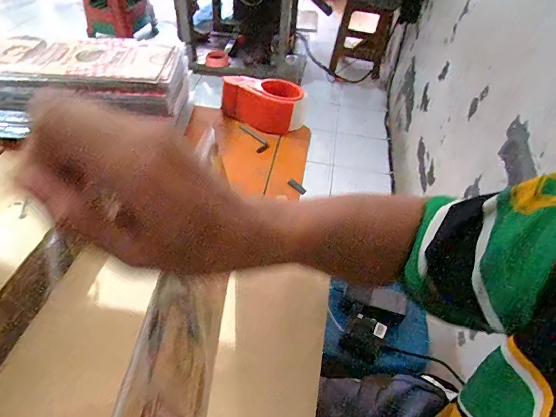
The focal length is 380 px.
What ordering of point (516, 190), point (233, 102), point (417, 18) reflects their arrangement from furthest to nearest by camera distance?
point (417, 18)
point (233, 102)
point (516, 190)

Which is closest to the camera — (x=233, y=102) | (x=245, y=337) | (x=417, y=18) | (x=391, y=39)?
(x=245, y=337)

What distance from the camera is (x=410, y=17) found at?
2267mm

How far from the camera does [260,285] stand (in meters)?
0.391

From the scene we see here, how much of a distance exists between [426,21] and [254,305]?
6.448 feet

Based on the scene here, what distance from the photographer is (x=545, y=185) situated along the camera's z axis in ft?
0.880

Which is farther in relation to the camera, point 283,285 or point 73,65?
point 73,65

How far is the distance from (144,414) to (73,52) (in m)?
0.564

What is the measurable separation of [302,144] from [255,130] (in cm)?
8.3

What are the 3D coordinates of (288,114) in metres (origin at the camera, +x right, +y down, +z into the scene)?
(0.018, -0.150, 0.602)

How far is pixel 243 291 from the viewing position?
387 mm

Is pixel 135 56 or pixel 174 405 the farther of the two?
pixel 135 56

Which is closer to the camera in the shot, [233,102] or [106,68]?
[106,68]

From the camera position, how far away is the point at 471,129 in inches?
43.90

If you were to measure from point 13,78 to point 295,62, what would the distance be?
241.8 cm

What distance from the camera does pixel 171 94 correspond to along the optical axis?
548mm

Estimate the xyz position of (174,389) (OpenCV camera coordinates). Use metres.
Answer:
(-0.069, 0.121, 0.250)

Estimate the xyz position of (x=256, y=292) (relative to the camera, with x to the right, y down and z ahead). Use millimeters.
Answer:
(-22, 87, 390)

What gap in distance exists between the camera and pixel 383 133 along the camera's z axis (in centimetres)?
214.0

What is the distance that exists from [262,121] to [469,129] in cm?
77.6

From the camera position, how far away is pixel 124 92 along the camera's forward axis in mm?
532

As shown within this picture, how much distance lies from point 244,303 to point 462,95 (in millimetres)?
971

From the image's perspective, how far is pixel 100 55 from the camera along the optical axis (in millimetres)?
578
